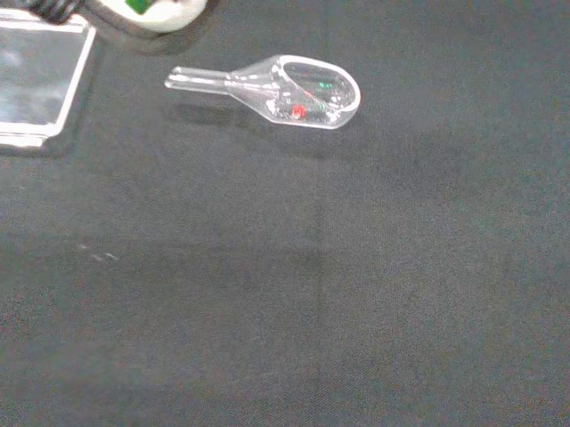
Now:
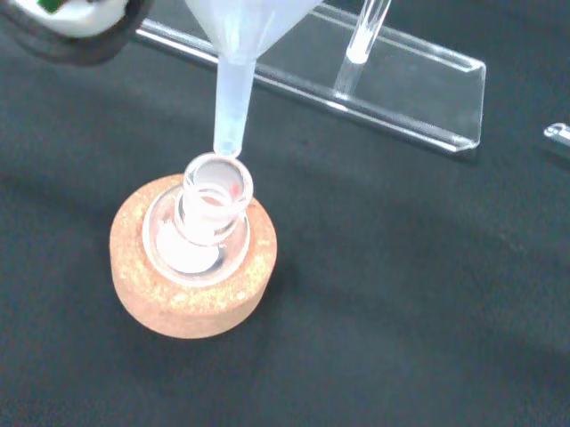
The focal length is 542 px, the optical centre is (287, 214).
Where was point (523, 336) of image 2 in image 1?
[72, 388]
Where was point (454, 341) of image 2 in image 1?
out of view
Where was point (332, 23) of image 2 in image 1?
out of view
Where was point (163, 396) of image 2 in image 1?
out of view
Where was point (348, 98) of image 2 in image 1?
out of view
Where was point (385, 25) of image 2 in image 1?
out of view
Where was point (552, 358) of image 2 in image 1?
[112, 406]
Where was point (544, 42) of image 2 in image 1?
out of view
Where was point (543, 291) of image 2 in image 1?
[120, 308]
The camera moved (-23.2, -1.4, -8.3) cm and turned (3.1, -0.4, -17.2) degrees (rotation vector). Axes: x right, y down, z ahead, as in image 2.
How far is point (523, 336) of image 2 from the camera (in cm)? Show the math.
Match in image 1: (72, 388)
Lens distortion: small
Corrected for the turn = (72, 388) rotated by (-3.1, 0.4, 17.2) degrees = (26, 348)
Shift in x = 26 − 523 = -497 px
Pixels from centre = 26 − 287 = -261 px
Depth = (focal length × move right − pixels from centre × move ahead) / shift = (542 × (-23.2) − (-261) × (-8.3)) / (-497) = (-12574.4 − 2166.3) / (-497) = -14740.7 / (-497) = 29.7 cm
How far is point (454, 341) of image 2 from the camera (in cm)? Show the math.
Match in image 1: out of view, so can't triangulate
Estimated depth ≈ 28.9 cm
